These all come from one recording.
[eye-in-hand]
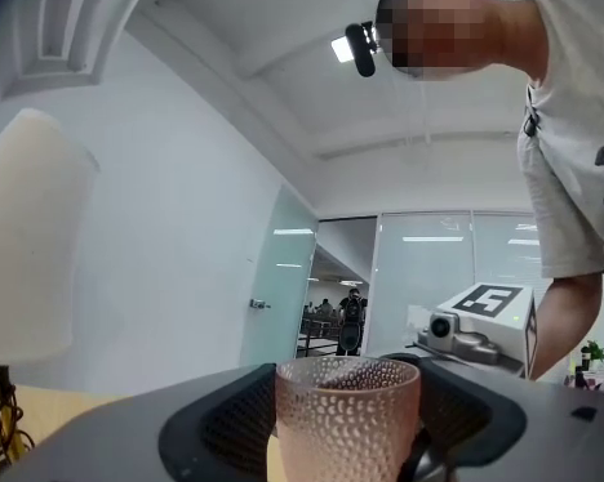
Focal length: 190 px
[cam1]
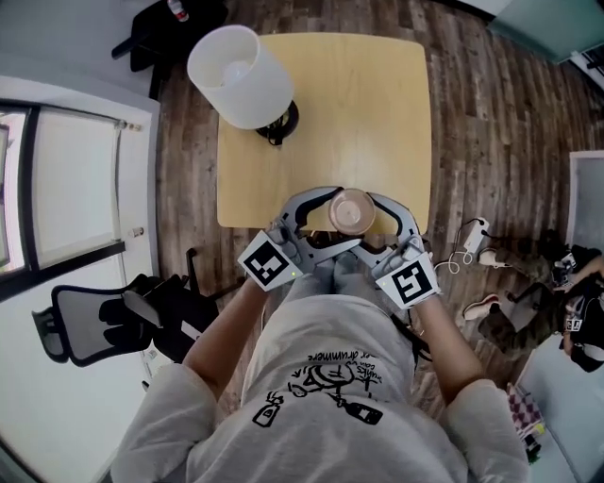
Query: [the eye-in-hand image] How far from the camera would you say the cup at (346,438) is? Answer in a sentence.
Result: Along the camera's viewing axis, the cup at (346,438) is 0.05 metres out.
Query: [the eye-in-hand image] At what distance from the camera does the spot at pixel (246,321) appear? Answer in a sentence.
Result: The photo places the spot at pixel (246,321) at a depth of 1.76 metres.
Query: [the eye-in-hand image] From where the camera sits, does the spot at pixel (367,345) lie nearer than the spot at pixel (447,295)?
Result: no
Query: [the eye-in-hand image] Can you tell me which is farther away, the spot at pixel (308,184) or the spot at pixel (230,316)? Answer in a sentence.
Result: Ranking the spot at pixel (308,184) and the spot at pixel (230,316) by depth, the farther comes out as the spot at pixel (308,184).
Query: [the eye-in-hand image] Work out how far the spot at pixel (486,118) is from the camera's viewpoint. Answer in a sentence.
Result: Measured from the camera, the spot at pixel (486,118) is 1.54 metres away.
